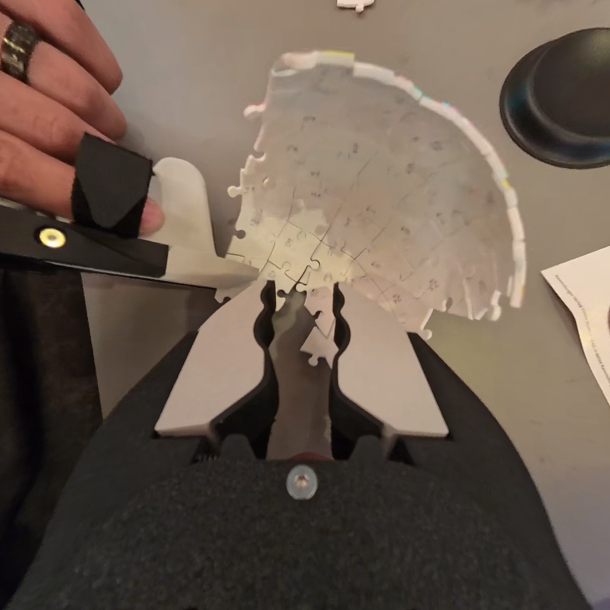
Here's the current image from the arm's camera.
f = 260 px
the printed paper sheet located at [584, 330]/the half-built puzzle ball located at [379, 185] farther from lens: the printed paper sheet
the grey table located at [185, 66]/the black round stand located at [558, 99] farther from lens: the grey table
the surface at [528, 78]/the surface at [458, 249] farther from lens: the surface at [528, 78]
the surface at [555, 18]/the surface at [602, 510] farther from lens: the surface at [555, 18]
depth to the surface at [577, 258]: 15.3cm
